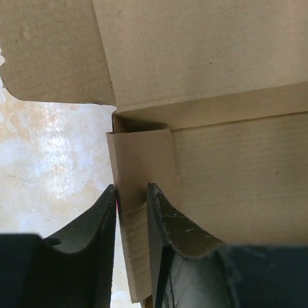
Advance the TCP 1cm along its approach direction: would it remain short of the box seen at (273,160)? yes
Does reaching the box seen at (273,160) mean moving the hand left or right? right
